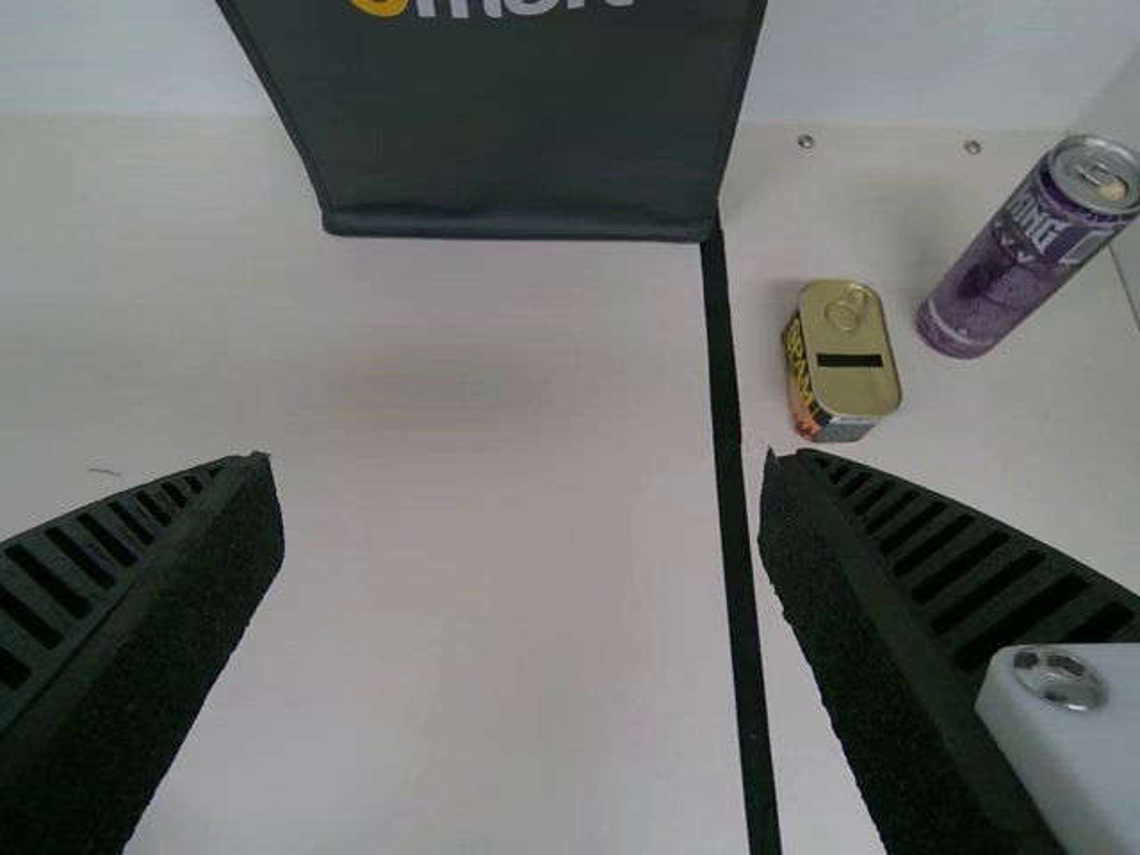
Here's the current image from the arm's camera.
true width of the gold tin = 6.5 centimetres
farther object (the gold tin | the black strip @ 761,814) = The gold tin
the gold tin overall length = 10.9 centimetres
